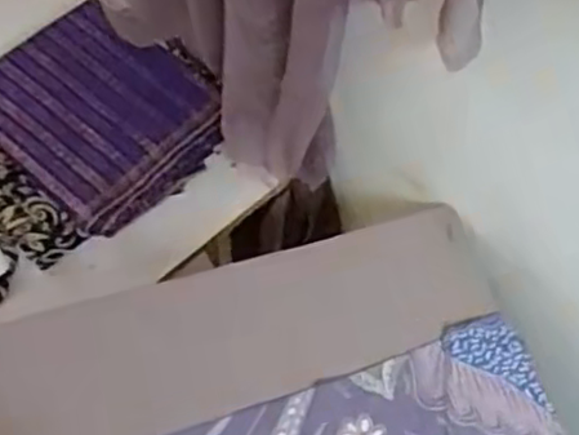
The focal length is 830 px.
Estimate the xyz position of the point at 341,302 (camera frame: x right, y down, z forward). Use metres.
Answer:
(0.047, 0.078, 0.756)

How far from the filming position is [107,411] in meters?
0.771

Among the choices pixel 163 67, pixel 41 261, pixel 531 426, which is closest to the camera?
pixel 531 426

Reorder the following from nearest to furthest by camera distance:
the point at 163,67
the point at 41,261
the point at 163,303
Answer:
the point at 163,303, the point at 41,261, the point at 163,67

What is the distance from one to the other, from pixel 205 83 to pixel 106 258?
8.60 inches

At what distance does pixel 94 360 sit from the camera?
0.748m

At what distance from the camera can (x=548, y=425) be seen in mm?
657

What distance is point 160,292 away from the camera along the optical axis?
2.375 feet

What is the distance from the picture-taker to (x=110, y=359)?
0.749 meters

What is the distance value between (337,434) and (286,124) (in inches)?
11.69

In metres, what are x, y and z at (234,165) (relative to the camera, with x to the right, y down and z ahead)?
(-0.060, -0.056, 0.904)

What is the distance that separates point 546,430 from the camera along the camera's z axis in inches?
25.72

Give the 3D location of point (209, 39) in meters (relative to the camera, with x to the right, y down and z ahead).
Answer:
(-0.086, -0.193, 0.898)

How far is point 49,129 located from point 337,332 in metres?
0.381

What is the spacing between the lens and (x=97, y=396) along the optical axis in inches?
30.12

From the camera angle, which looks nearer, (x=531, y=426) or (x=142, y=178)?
(x=531, y=426)

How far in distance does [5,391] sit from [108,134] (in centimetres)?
28.8

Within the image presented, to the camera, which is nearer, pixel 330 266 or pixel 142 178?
pixel 330 266

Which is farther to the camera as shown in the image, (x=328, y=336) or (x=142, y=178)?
(x=142, y=178)

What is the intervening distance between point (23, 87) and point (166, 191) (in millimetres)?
199

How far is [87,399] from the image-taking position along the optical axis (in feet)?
2.506

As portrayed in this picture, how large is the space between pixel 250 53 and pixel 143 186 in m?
0.189

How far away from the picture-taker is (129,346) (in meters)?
0.748
